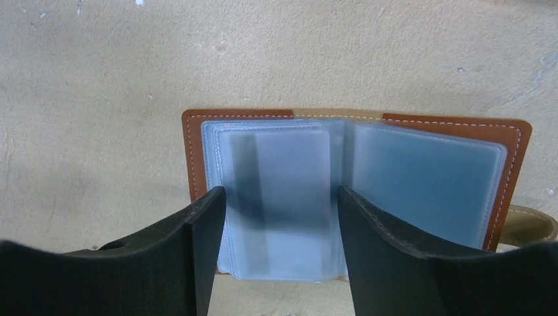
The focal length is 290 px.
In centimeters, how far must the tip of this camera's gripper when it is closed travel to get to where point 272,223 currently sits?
2.0

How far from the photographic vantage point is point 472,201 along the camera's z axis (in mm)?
141

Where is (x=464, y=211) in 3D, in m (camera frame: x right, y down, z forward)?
(0.091, 0.025, 0.143)

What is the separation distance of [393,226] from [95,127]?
0.536 feet

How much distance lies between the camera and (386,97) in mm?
136

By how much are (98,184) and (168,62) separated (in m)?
0.090

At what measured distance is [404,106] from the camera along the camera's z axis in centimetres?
13.7

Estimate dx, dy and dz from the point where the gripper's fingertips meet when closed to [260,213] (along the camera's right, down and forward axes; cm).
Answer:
(-1.1, 1.2, 0.5)

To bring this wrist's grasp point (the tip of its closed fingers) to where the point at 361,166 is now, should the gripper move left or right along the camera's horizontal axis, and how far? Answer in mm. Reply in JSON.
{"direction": "right", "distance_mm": 40}

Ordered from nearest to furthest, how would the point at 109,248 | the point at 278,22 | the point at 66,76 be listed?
the point at 109,248 → the point at 278,22 → the point at 66,76

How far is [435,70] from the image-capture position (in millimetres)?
130

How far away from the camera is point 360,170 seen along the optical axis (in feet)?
0.471

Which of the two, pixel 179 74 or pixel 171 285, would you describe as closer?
pixel 171 285

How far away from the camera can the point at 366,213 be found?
0.103 metres

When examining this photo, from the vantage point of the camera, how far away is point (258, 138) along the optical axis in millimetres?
143

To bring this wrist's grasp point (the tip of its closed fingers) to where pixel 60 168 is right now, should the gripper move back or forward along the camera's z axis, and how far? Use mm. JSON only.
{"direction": "forward", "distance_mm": 23}

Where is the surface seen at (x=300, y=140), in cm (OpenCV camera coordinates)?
(0.8, -1.1, 14.1)

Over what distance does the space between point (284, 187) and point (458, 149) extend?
8.6 centimetres

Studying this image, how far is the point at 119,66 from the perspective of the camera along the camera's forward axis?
0.480 ft

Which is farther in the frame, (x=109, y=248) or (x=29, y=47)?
(x=29, y=47)

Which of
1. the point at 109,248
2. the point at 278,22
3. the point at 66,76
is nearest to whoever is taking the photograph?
the point at 109,248

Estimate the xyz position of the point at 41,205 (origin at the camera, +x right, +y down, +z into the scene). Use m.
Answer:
(-0.159, 0.028, 0.185)

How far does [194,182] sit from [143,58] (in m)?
0.071

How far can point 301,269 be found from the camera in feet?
0.542

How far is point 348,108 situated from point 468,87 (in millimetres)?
55

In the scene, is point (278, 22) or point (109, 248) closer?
point (109, 248)

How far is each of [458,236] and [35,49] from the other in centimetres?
24.3
